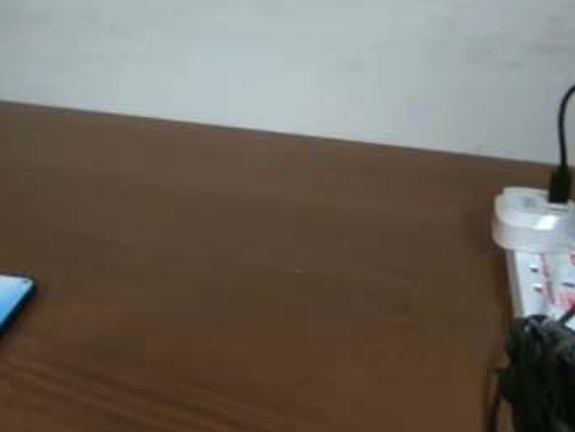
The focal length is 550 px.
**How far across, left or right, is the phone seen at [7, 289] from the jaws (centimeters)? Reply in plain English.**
The left/right displacement of the phone seen at [7, 289] relative to the tool tip is 19.9 centimeters to the left.

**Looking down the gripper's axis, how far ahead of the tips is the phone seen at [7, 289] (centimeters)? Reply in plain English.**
For the fingertips to be even with the phone seen at [7, 289], the arm must advance 28.1 centimeters.

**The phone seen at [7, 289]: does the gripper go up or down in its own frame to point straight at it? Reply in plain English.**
To aim directly at the phone seen at [7, 289], the end effector must shift, in its own frame, down.

